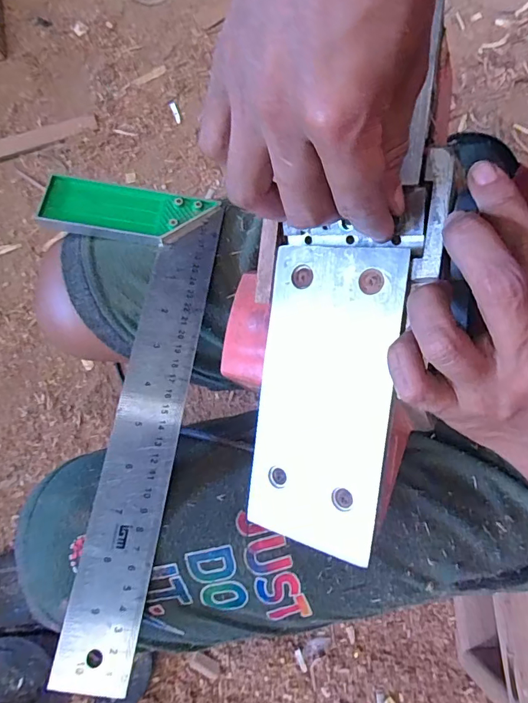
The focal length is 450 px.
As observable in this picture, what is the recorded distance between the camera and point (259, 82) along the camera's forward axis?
0.157 metres

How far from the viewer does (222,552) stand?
26.0cm

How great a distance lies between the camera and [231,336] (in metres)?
0.289

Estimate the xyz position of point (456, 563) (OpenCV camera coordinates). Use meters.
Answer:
(0.122, 0.134, 0.284)

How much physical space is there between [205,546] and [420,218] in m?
0.212

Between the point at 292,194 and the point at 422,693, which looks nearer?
the point at 292,194

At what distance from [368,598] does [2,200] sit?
78.4 cm

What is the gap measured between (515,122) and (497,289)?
78.5 centimetres

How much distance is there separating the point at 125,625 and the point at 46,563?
0.058 meters

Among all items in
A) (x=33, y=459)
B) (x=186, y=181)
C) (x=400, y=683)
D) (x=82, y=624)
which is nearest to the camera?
(x=82, y=624)

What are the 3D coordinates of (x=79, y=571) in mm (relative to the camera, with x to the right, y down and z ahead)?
(-101, 121, 253)

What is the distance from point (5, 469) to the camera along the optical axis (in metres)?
0.650

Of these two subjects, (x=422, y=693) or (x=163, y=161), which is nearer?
(x=422, y=693)

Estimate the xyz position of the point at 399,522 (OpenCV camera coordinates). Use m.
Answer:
(0.084, 0.105, 0.277)

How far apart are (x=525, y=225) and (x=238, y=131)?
12.7cm

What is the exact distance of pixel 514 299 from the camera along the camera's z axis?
166 mm

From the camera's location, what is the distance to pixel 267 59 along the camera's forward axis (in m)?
0.153

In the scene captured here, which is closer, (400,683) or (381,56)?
(381,56)

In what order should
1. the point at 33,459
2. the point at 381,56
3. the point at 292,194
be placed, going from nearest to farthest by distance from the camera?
the point at 381,56 → the point at 292,194 → the point at 33,459

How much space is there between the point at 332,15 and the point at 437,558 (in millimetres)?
289

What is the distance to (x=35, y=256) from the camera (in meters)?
0.716

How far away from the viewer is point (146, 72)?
0.783m

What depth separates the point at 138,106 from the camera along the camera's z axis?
0.765 m
